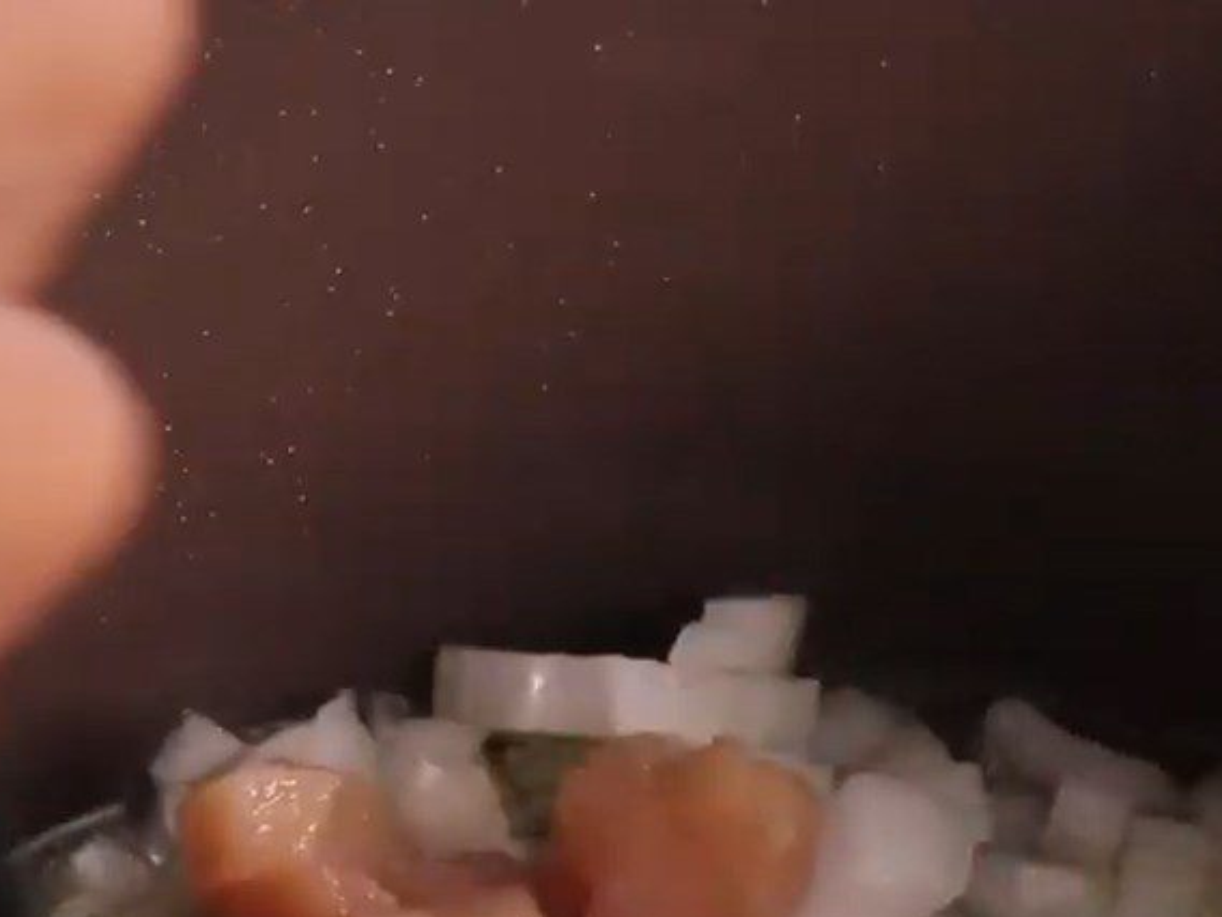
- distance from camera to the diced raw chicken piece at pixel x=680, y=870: 459 millimetres.
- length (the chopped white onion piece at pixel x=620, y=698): 50 millimetres.
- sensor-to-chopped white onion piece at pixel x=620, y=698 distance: 492 millimetres.
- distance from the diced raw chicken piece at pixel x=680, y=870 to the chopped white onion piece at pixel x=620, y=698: 41 millimetres.
